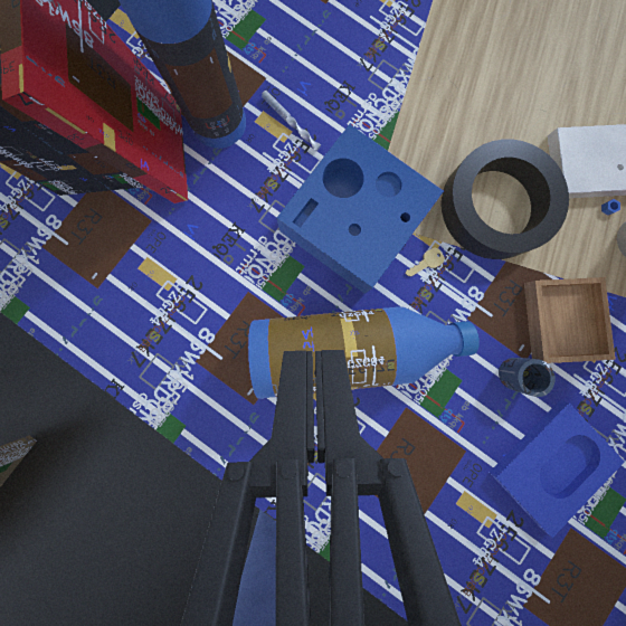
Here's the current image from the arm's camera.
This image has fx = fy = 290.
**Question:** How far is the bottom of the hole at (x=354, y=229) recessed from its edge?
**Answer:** 0.006m

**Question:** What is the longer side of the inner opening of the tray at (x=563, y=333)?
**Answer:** 0.069m

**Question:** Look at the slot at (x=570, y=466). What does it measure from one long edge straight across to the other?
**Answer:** 0.037m

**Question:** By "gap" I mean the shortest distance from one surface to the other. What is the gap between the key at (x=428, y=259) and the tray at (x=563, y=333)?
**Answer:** 0.086m

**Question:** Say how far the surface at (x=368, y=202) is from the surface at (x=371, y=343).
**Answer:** 0.129m

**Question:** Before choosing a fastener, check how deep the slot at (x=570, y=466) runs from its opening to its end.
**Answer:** 0.008m

